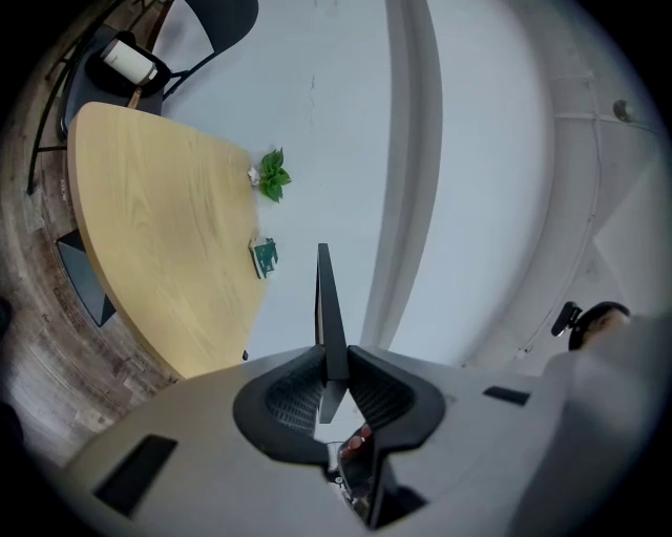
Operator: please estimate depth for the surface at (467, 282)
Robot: I'd say 100.7 cm.
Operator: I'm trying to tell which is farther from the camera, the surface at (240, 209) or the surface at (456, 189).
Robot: Probably the surface at (456, 189).
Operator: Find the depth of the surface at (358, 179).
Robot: 70.5 cm.
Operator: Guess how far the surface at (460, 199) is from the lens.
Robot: It's about 67.8 cm away.
